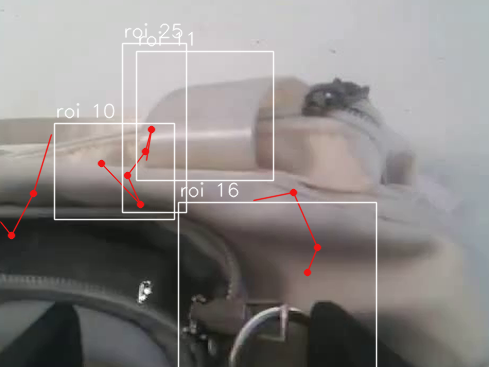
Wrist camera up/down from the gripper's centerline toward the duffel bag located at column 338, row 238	up
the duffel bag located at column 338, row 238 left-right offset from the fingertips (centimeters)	3.4 to the right
